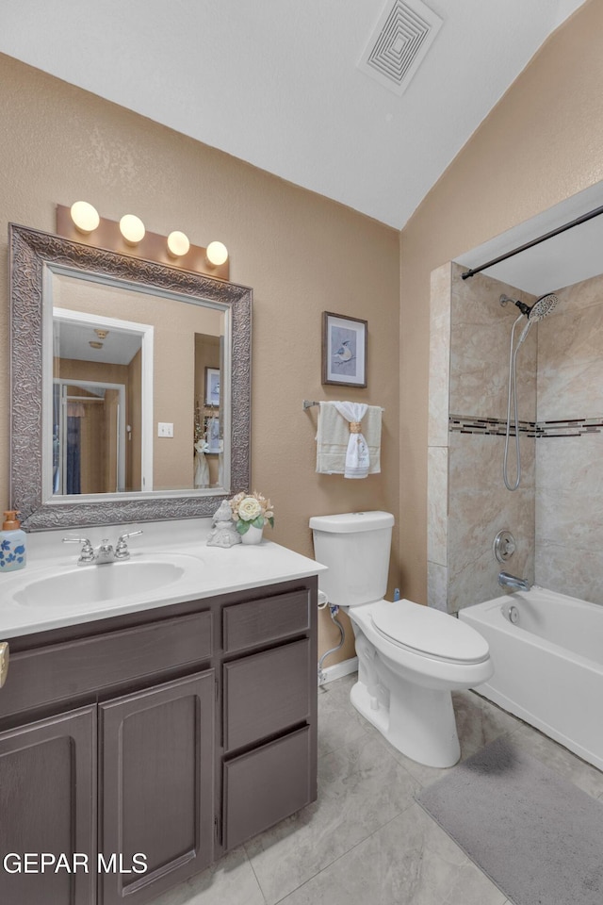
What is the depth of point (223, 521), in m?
1.49
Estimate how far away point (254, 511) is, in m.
1.49
